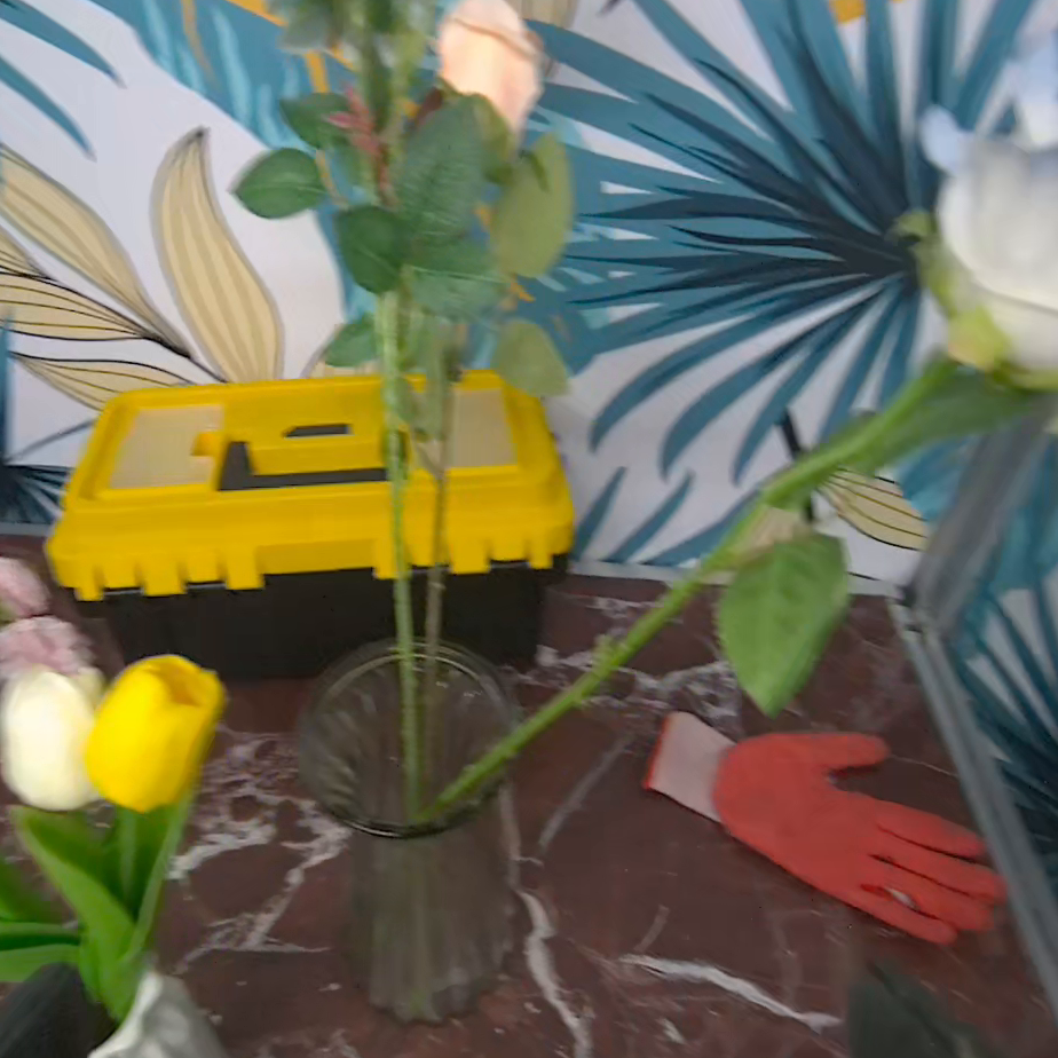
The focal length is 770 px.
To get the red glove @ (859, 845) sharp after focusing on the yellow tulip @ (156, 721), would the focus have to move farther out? Yes.
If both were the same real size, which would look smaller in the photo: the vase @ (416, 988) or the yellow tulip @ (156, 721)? The vase.
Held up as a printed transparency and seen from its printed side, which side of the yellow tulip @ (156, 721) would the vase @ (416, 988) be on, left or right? Right.
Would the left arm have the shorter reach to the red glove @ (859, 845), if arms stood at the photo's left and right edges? No.
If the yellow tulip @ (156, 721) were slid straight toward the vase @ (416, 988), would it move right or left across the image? Right.
